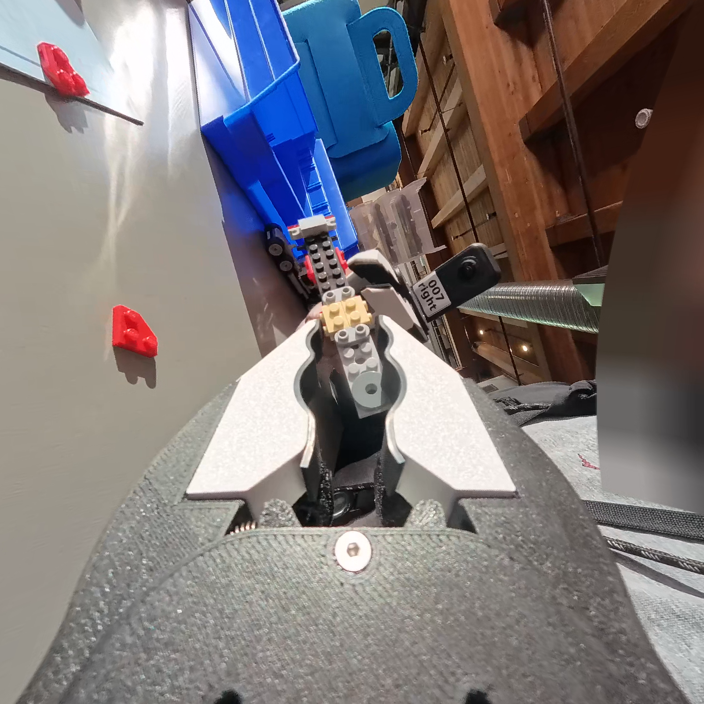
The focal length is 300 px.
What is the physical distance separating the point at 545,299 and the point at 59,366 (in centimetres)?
352.1

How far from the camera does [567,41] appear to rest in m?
2.750

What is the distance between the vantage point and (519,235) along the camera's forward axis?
3602 mm

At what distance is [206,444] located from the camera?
74 mm

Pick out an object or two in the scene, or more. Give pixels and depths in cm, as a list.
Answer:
- lego model (335,289): 15.1 cm
- small wheeled build (280,251): 33.3 cm

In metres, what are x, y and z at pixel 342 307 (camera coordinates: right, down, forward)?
(-0.005, -0.021, 0.141)

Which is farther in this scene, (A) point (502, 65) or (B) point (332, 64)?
(A) point (502, 65)

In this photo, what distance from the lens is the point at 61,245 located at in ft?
0.326

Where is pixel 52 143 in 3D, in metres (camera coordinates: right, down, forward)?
(-0.111, -0.077, 0.110)

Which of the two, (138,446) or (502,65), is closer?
(138,446)

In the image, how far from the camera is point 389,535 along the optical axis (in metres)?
0.052

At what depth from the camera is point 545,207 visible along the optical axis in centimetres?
353.0

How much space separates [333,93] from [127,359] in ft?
2.354

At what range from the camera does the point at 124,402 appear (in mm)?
102

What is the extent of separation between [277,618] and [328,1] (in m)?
0.885

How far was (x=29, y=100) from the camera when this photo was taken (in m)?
0.107

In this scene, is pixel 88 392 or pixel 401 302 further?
pixel 401 302

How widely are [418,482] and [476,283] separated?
0.844 feet
